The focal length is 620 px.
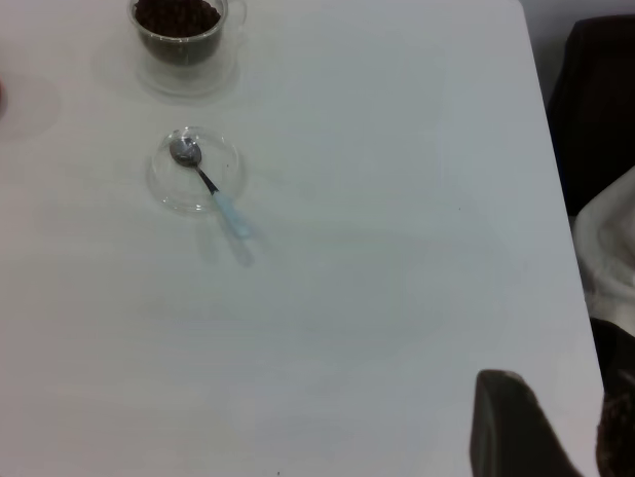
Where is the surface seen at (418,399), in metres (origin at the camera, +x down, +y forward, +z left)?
(0.121, 0.471, -0.076)

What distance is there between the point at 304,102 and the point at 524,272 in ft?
0.85

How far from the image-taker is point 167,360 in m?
0.47

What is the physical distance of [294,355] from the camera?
478mm

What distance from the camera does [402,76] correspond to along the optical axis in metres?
0.64

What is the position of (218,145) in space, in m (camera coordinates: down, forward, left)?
(-0.085, 0.573, 0.091)

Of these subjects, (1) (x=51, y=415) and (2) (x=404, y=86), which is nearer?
(1) (x=51, y=415)

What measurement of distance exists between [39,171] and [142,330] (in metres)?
0.18

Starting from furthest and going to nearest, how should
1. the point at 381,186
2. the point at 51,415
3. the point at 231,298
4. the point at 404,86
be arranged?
the point at 404,86 > the point at 381,186 > the point at 231,298 > the point at 51,415

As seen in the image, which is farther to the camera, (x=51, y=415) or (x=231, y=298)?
(x=231, y=298)

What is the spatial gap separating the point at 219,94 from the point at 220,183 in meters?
0.10

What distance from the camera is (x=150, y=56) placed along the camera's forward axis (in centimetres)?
61.9

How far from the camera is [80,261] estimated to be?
0.50 meters

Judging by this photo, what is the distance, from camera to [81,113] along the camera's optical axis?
57.4 centimetres

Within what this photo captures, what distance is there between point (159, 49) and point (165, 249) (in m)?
0.18

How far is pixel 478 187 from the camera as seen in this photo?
0.58 m

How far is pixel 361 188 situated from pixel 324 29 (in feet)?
0.67

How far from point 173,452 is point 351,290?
183 mm

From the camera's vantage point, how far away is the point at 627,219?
29.62 inches

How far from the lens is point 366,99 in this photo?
0.62m

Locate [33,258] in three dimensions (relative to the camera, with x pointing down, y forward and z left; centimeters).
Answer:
(1.6, 49.6, 22.4)

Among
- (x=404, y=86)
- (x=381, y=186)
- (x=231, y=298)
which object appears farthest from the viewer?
(x=404, y=86)

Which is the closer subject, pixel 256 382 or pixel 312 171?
pixel 256 382
